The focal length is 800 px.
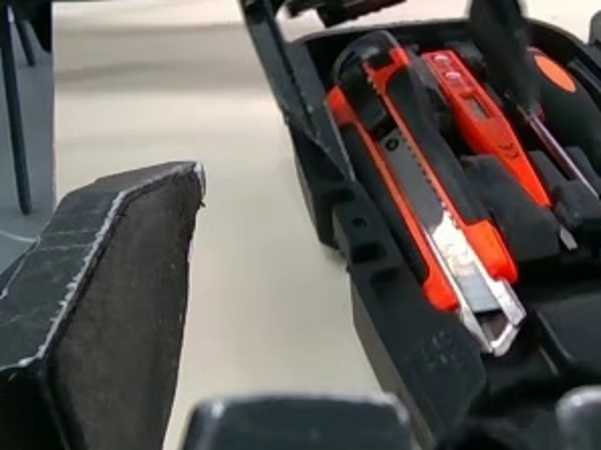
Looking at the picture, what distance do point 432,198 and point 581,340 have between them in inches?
2.55

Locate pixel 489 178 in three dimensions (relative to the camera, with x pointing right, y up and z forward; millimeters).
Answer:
(64, 16, 265)

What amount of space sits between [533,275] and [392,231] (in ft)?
0.153

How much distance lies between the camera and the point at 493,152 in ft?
0.901

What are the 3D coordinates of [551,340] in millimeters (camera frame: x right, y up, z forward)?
(70, -32, 218)

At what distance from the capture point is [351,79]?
11.49 inches

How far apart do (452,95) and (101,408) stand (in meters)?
0.245

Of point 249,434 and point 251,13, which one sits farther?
point 251,13

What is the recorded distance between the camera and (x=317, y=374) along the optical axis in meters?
0.232

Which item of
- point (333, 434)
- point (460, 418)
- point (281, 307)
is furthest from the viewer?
point (281, 307)

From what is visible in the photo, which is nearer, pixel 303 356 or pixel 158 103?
pixel 303 356

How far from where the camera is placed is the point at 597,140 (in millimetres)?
291

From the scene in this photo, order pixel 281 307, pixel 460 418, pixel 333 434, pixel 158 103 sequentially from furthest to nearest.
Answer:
pixel 158 103, pixel 281 307, pixel 460 418, pixel 333 434

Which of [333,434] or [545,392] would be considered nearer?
[333,434]

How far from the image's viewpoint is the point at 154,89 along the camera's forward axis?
351 millimetres

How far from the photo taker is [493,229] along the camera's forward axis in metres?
0.244

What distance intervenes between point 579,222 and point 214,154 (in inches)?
5.56

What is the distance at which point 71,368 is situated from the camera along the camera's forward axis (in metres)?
0.064

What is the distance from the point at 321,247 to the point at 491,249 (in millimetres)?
62

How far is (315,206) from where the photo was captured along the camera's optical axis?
0.872 ft

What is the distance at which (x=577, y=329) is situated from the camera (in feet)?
0.721

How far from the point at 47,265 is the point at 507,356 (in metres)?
0.170

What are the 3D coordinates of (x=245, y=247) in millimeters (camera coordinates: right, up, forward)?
(-18, -7, 272)
